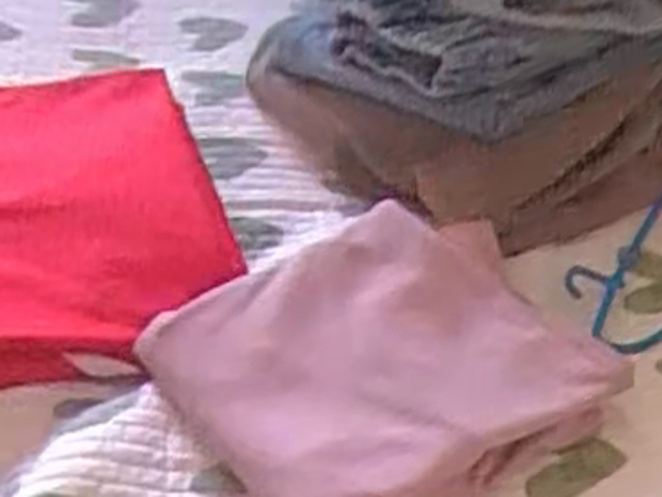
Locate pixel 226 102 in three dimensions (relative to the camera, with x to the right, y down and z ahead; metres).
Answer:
(-0.064, -0.091, 0.794)

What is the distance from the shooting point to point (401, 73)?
27.43 inches

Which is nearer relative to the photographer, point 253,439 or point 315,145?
point 253,439

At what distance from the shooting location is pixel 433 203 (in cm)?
72.2

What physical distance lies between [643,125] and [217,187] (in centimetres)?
25.6

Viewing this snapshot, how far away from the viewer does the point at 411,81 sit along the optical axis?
0.697m

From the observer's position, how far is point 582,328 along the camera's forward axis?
63.8 cm

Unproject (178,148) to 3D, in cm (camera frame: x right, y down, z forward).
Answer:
(-8.7, -5.7, 72.9)

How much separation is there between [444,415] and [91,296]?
18.7 cm

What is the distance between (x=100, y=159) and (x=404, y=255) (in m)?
0.175

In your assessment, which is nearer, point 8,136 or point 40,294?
point 40,294

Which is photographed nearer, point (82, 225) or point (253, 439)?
point (253, 439)

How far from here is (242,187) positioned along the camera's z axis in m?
0.745

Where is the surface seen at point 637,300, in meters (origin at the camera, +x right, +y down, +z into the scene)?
(0.169, 0.028, 0.670)

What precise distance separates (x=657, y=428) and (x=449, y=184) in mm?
194

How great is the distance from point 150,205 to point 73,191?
0.041 metres

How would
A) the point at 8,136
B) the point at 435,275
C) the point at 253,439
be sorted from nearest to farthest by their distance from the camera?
the point at 253,439 → the point at 435,275 → the point at 8,136

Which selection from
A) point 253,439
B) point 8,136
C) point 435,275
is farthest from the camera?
point 8,136

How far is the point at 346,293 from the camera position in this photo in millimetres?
610

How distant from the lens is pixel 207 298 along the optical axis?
1.995 feet

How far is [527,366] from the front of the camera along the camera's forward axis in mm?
588

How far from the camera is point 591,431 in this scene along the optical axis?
1.897 ft

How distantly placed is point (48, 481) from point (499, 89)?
0.316m
